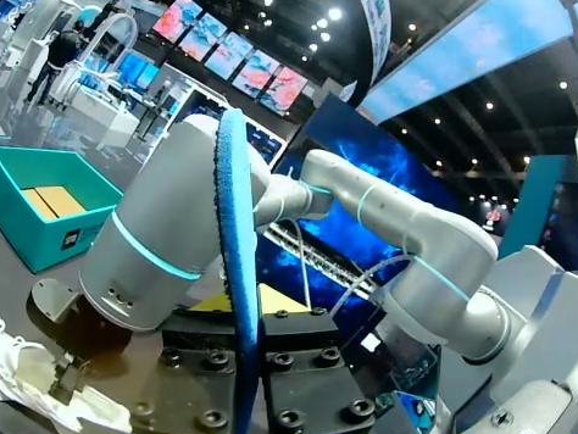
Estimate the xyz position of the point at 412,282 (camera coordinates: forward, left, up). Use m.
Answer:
(0.327, -0.175, -0.094)

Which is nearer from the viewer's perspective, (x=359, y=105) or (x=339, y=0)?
(x=339, y=0)

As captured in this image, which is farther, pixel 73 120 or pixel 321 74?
pixel 321 74

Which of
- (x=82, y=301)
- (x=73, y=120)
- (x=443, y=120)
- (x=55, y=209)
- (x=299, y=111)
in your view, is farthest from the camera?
(x=299, y=111)

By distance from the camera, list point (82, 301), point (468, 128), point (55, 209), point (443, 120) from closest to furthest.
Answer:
point (82, 301), point (55, 209), point (468, 128), point (443, 120)

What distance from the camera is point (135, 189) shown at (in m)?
0.162

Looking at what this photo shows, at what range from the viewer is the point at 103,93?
3752mm

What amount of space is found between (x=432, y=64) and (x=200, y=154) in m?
4.840

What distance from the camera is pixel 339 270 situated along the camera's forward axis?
8.007 feet

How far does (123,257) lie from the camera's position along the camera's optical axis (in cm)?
15.5

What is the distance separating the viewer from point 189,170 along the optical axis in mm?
160

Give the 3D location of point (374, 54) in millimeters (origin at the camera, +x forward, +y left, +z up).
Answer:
(4002, -1726, 3010)

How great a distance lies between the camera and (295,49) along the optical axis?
553.2 centimetres

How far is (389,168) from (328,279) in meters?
1.163

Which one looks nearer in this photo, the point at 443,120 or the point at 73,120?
the point at 73,120

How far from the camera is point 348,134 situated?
214.1cm

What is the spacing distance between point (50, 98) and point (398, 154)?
18.526 feet

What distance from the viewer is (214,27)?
536.9 cm

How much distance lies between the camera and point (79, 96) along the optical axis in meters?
3.246

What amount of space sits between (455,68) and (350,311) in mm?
4043

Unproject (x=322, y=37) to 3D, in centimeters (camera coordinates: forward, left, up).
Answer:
(456.8, -83.1, 383.1)

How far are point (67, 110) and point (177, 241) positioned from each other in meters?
5.420

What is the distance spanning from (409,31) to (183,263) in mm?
5258
